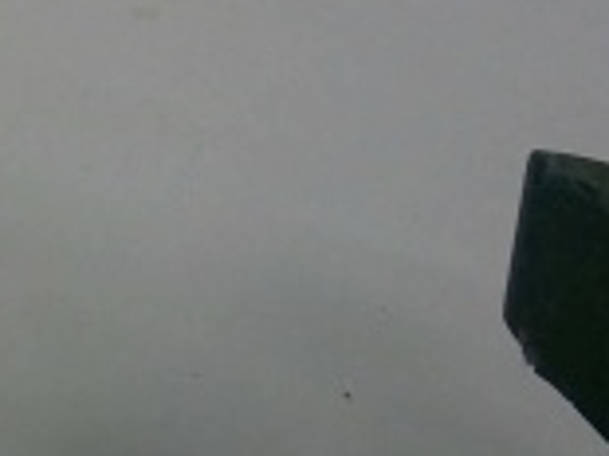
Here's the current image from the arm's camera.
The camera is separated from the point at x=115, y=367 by 14.3 centimeters.
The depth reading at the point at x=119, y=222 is 15.9 centimeters.
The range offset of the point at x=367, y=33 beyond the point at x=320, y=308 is 4.1 centimeters.
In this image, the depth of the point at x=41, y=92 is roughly 17.1 centimeters.
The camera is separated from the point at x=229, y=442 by 14.1 centimeters.
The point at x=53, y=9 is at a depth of 18.4 centimeters.
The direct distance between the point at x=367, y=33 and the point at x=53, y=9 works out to 7.1 centimeters.
